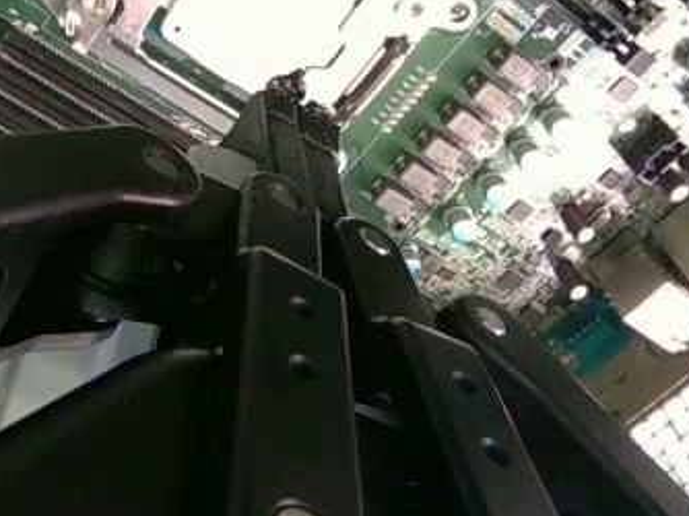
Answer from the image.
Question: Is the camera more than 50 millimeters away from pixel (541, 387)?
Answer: yes

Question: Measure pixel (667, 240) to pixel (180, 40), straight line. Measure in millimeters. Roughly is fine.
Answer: 158

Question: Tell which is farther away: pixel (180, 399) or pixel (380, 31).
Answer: pixel (380, 31)

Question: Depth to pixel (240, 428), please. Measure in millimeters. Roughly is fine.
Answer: 73

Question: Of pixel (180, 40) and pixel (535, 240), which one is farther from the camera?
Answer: pixel (535, 240)

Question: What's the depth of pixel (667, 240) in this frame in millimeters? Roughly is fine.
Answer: 263

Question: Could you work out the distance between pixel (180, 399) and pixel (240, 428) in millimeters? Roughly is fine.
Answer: 11

